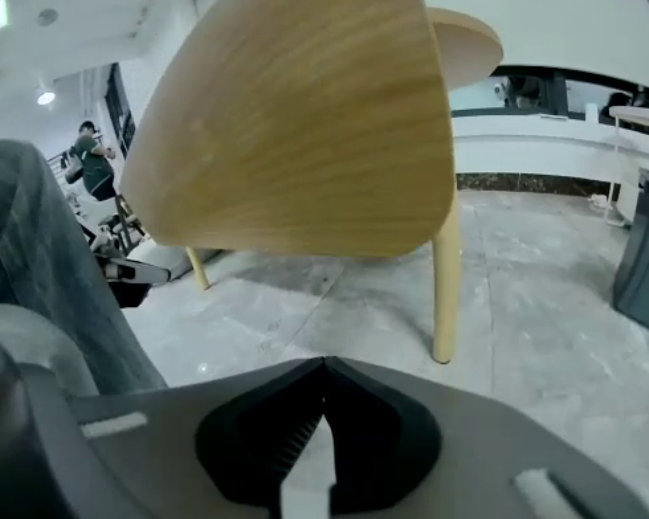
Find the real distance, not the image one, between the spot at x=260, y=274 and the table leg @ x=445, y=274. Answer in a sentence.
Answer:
I get 63.5 centimeters.
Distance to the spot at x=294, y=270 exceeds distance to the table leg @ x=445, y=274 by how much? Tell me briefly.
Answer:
Estimated 46.0 centimeters.
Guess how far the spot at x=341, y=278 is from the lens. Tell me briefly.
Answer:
Roughly 57.2 centimeters from the viewpoint.
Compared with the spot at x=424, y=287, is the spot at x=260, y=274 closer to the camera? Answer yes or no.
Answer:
No.
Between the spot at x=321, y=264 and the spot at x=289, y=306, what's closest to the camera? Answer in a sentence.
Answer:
The spot at x=289, y=306 is closer.
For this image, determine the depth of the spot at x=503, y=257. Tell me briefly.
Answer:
Roughly 43.9 centimeters from the viewpoint.
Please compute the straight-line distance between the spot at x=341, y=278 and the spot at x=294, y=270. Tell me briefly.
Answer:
Approximately 18.7 centimeters.
